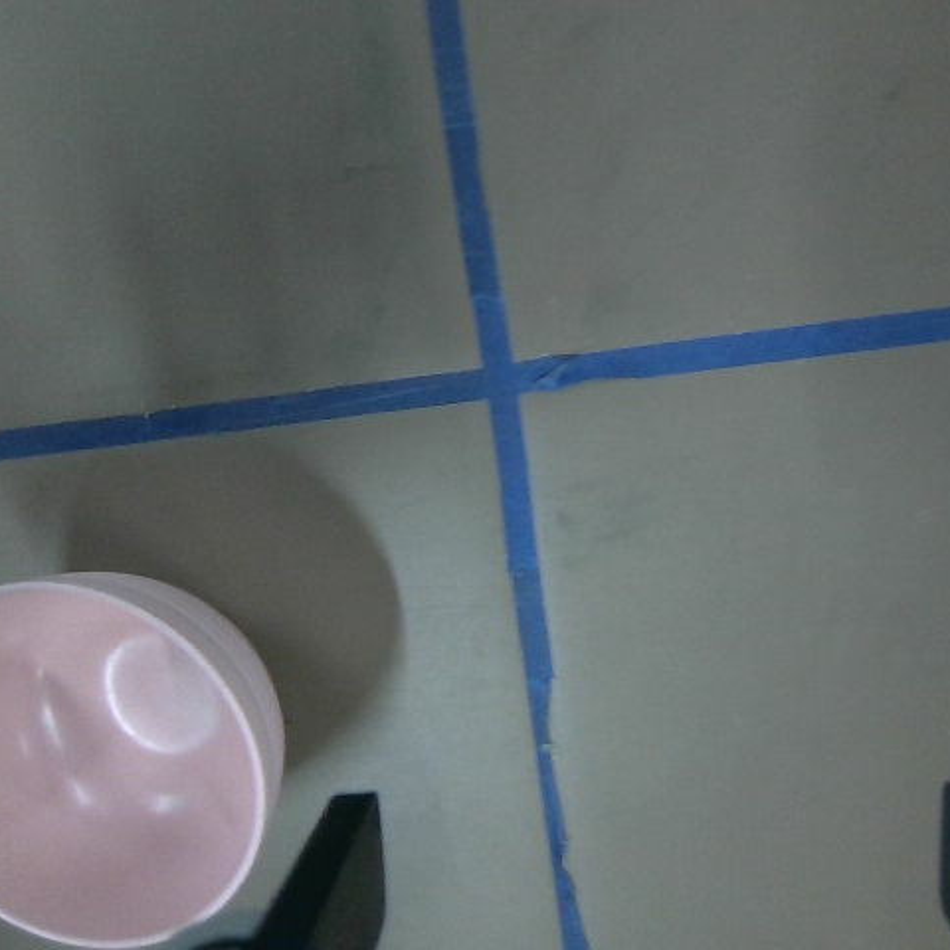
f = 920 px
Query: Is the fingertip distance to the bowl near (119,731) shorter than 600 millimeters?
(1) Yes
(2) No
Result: (1)
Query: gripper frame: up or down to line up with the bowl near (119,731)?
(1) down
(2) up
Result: (1)
